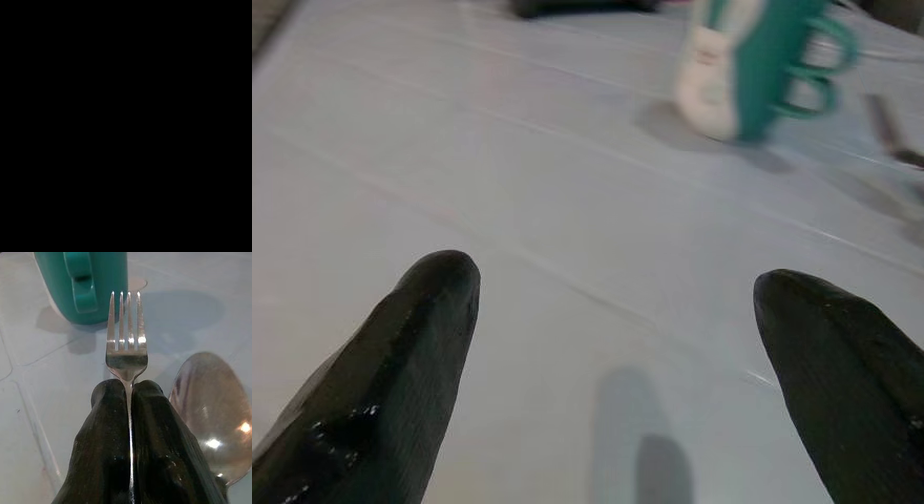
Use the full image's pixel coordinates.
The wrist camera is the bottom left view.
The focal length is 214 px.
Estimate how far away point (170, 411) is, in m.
0.074
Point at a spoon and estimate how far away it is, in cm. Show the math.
Pixel: (212, 410)
Endpoints: (187, 360), (250, 470)
Apparent span = sqrt((250 - 187)**2 + (470 - 360)**2) = 127 px
Real span ~ 6.1 cm
Depth = focal length * real span / apparent span = 214 * 6.1 / 127 = 10.3 cm
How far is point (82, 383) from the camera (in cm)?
14.2
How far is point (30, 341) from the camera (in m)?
0.191
